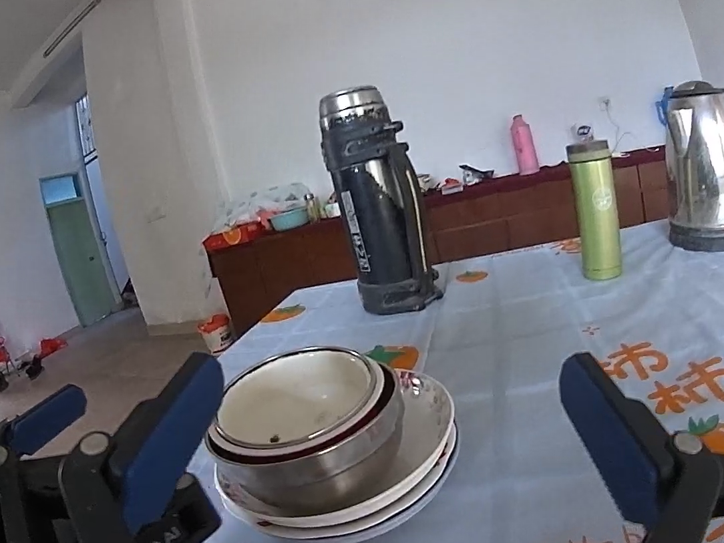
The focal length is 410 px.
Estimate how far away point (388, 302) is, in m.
0.59
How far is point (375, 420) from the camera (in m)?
0.20
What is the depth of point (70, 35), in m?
3.23
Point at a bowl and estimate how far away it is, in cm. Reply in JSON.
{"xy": [328, 477], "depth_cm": 18.2}
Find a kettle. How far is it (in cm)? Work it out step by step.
Position in the image: (376, 185)
Edge pixels: (340, 210), (420, 189)
Span in the image = sqrt((420 - 340)^2 + (210 - 189)^2) = 83 px
True span ≈ 11.9 cm
Depth = focal length * true span / span in the image = 410 * 11.9 / 83 = 58.8 cm
